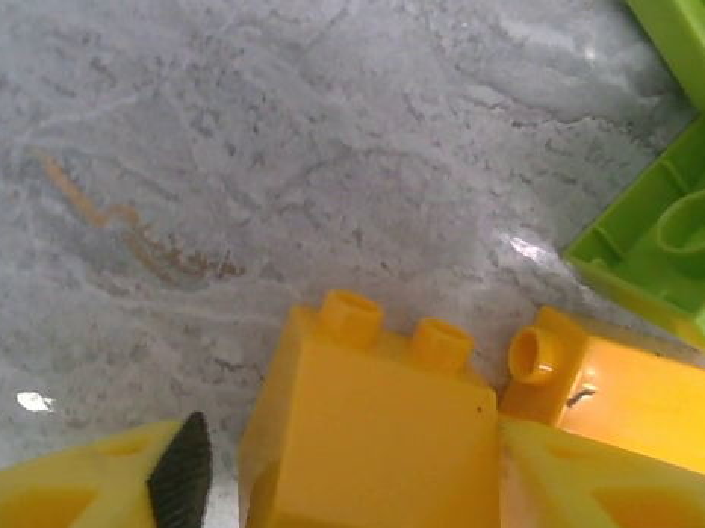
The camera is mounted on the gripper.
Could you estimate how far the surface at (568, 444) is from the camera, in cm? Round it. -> 8 centimetres.
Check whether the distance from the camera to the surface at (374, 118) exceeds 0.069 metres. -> Yes.
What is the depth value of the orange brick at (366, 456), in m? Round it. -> 0.08 metres.
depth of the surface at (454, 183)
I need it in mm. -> 98 millimetres.
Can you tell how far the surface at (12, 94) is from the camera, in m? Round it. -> 0.08 metres.
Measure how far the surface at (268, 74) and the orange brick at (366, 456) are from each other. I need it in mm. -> 56 millimetres.
